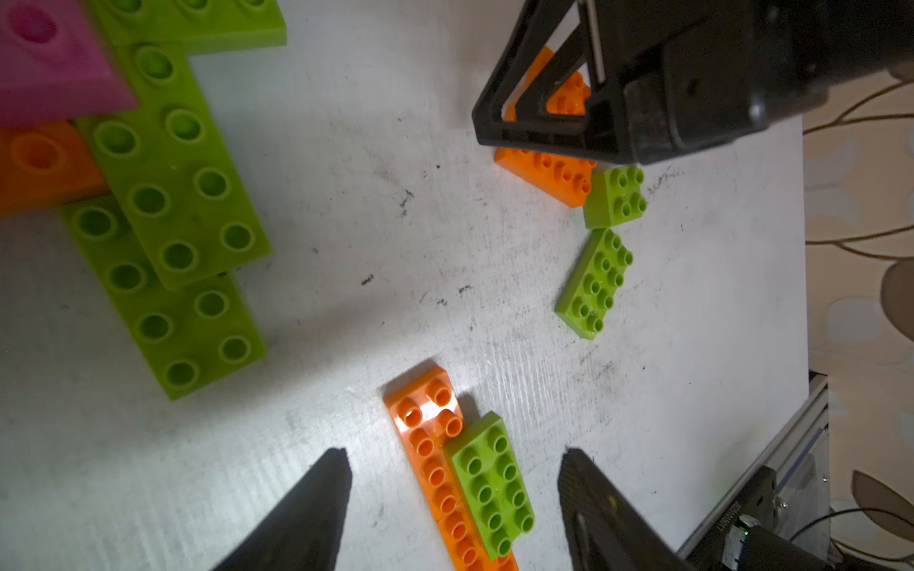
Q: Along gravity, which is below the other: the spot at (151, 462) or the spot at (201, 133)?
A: The spot at (151, 462).
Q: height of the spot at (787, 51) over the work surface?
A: Approx. 11.5 centimeters.
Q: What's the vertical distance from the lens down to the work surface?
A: Approx. 14.5 centimeters.
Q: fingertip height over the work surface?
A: Approx. 6.3 centimeters.
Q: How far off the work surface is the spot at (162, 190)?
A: Approx. 2.4 centimeters.
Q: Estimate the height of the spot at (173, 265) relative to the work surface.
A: Approx. 2.2 centimeters.
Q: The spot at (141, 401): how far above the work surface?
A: Approx. 0.0 centimeters.
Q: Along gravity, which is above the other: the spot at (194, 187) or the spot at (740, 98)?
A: The spot at (740, 98).
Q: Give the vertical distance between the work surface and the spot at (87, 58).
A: Approx. 4.0 centimeters.
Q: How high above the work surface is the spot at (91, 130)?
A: Approx. 2.1 centimeters.
